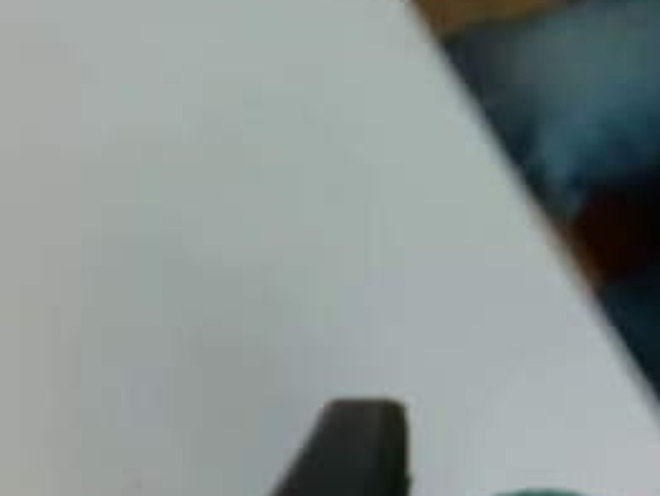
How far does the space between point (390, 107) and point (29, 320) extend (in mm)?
241

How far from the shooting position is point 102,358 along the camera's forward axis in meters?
0.514

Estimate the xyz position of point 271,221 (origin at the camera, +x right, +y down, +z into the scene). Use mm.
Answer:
(-22, -10, 602)

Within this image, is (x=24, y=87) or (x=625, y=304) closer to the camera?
(x=24, y=87)

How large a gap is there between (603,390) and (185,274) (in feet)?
0.774

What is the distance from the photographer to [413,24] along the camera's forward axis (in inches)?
29.05

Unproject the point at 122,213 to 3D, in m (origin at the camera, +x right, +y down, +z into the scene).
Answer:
(-0.072, -0.012, 0.550)

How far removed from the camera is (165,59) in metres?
0.603

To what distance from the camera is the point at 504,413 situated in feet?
2.118

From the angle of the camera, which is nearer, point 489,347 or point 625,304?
point 489,347

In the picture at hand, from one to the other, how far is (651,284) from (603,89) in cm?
18.7

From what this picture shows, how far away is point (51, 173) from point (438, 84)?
0.246 metres

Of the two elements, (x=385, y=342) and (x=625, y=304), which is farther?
(x=625, y=304)

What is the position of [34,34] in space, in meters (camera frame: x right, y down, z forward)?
(-0.105, -0.077, 0.560)

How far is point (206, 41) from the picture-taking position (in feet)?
2.051

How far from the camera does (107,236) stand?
54.0 cm

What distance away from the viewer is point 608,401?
0.703 meters

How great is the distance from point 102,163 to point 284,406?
0.108 meters

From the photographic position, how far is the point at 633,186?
1345mm

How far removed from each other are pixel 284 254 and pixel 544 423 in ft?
0.479

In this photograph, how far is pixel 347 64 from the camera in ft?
2.244
